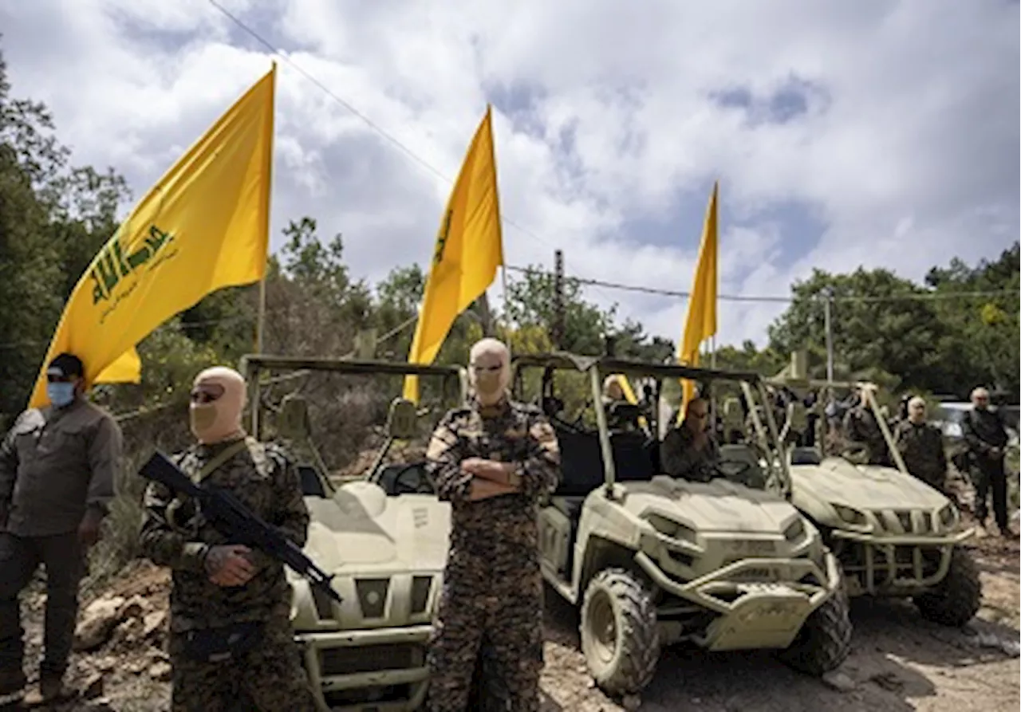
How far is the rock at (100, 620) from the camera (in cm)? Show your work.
Edges: (114, 596), (79, 651)
Physical size ~ 38.1 cm
Size in pixels = sqrt((114 - 79)**2 + (651 - 596)**2) = 65 px
Focal length ~ 820 px
Distance from the camera = focal length * physical size / size in pixels = 820 * 38.1 / 65 = 480.6 cm
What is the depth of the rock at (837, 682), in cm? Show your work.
Edges: (828, 673), (851, 691)
Physical size ~ 17.0 cm
Size in pixels = sqrt((851 - 828)**2 + (691 - 673)**2) = 29 px
Distance from the camera = focal length * physical size / size in pixels = 820 * 17.0 / 29 = 480.7 cm
